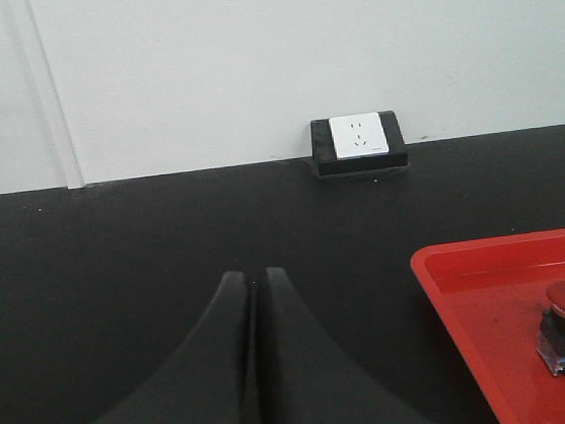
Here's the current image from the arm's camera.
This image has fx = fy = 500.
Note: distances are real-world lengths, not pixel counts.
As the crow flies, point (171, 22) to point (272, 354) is 77.5 cm.
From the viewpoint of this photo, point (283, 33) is 79.7 cm away.
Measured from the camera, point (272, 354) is 9.2 cm away.
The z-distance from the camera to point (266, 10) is 77.7 cm.
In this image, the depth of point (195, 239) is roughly 69.3 cm.
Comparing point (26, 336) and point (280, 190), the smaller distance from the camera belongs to point (26, 336).
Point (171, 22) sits 77.3 cm from the camera.
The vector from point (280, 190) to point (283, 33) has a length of 25.4 cm.
